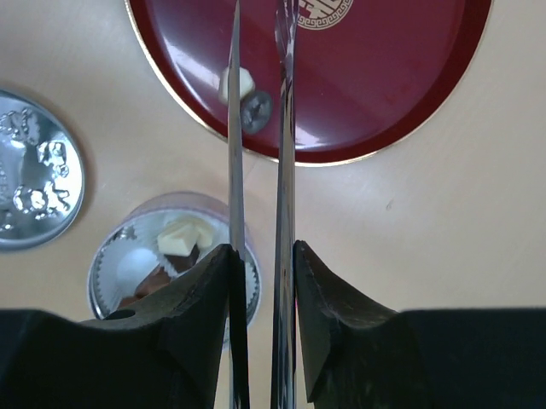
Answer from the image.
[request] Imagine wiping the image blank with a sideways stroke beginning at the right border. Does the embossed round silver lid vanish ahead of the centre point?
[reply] no
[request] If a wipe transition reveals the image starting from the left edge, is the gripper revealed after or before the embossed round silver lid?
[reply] after
